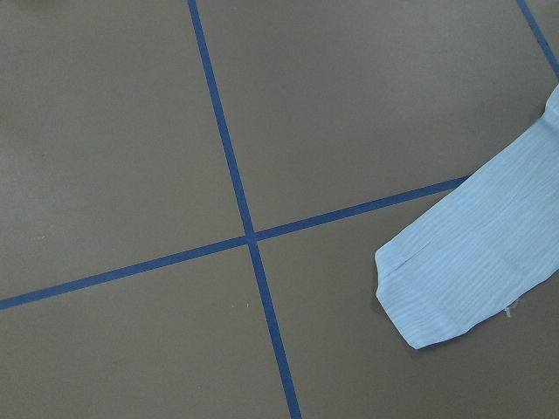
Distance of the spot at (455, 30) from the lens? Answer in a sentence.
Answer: The spot at (455, 30) has a depth from the camera of 49.9 cm.
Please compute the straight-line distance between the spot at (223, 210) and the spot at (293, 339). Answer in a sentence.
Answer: As the crow flies, the spot at (223, 210) to the spot at (293, 339) is 15.5 cm.
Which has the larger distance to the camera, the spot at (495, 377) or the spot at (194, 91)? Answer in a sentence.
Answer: Of the spot at (495, 377) and the spot at (194, 91), the more remote from the camera is the spot at (194, 91).
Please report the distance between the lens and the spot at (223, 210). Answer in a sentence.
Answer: The distance from the camera to the spot at (223, 210) is 44.6 cm.
